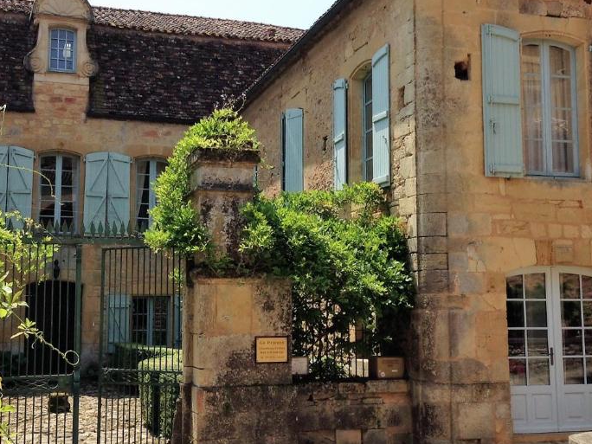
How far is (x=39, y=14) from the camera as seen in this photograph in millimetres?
15591

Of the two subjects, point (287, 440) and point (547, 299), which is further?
point (547, 299)

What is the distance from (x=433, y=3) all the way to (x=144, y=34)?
1044 centimetres

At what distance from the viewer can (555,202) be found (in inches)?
322

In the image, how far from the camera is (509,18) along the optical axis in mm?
8279

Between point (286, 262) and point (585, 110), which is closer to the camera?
point (286, 262)

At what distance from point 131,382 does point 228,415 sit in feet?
3.25

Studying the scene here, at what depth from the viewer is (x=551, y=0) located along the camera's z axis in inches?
333

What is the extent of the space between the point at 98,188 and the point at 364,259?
8723mm

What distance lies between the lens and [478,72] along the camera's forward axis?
810cm

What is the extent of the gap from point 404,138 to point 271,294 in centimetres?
249

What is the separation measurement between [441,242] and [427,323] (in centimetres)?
85

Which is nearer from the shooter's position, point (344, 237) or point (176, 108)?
point (344, 237)

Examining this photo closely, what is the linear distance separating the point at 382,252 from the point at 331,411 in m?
1.75

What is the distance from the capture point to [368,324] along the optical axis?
7.70 m

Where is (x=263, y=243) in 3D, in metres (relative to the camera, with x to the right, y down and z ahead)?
(-0.31, 0.20, 6.91)

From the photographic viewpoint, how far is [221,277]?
22.6ft

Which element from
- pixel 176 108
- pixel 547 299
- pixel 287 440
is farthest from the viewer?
pixel 176 108

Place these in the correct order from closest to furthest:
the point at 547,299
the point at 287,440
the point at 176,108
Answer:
the point at 287,440 < the point at 547,299 < the point at 176,108

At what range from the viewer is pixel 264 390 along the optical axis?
6.91m

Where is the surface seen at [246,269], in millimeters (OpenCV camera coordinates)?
(-475, 453, 7002)

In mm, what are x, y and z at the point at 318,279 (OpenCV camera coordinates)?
(224, 559, 7233)

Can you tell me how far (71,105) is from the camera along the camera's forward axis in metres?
15.3
